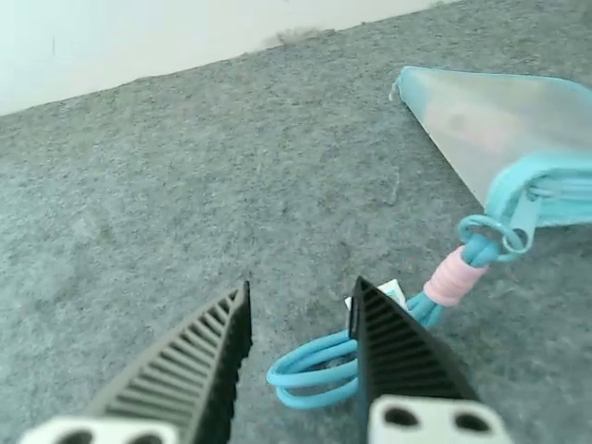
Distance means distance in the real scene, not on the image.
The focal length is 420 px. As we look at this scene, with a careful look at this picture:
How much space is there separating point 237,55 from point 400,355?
38.1 centimetres

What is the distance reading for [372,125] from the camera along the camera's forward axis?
0.994 ft

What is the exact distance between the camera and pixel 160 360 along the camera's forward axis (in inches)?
3.64

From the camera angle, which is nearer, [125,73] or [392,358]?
[392,358]

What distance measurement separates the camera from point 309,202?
0.269 m

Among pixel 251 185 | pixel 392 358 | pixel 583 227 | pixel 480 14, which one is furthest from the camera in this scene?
pixel 480 14

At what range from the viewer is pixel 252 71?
1.240ft

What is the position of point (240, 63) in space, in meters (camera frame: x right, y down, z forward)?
(-0.050, -0.149, 0.389)

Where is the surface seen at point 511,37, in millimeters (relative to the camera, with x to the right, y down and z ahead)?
(176, -151, 340)

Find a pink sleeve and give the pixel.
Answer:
[452,276]

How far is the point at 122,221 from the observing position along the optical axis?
289mm

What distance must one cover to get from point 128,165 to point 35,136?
0.380 ft

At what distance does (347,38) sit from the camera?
385mm

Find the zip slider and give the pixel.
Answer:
(517, 227)

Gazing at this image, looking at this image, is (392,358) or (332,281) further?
(332,281)

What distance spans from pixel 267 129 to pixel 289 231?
0.104 m

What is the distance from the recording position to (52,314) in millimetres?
253

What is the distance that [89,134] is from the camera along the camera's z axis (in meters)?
0.359

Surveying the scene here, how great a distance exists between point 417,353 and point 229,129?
0.889 ft
